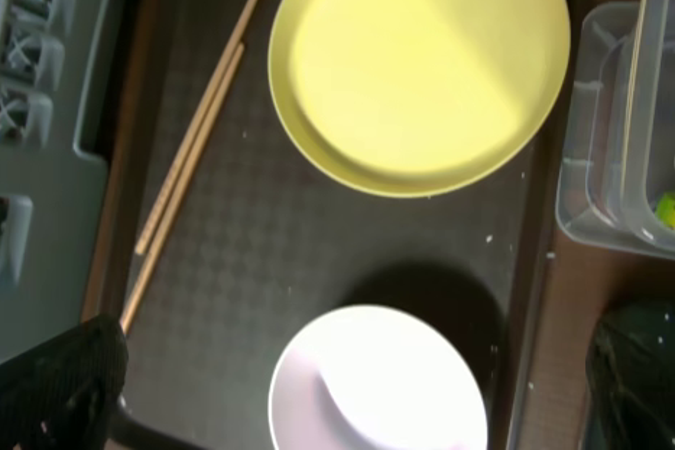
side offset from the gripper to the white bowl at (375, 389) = right by 1.5 centimetres
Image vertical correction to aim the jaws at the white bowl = down
